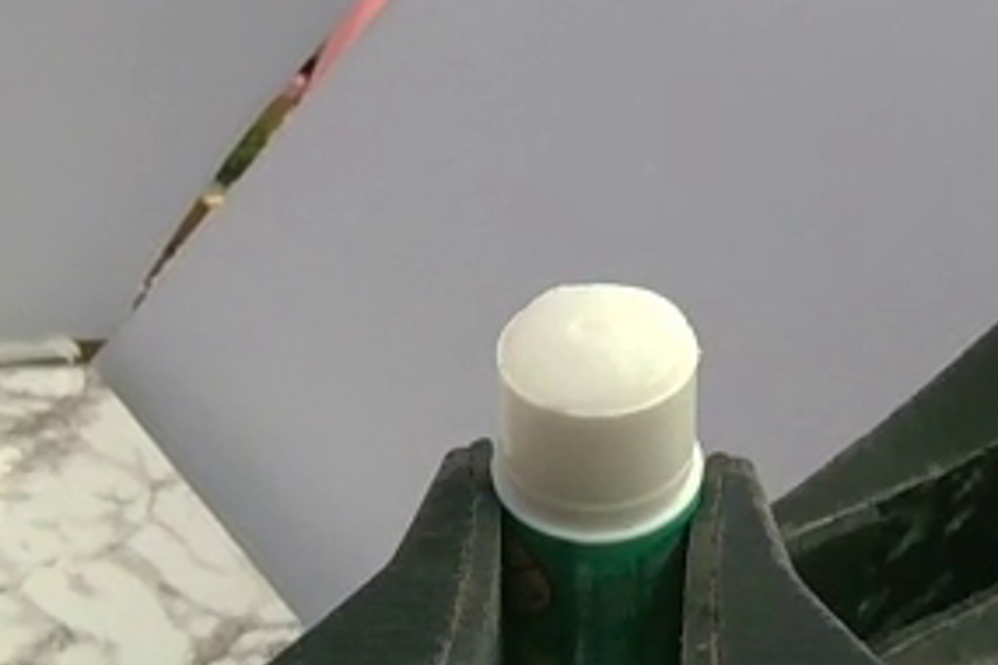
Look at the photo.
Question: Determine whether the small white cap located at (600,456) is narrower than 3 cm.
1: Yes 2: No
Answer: 1: Yes

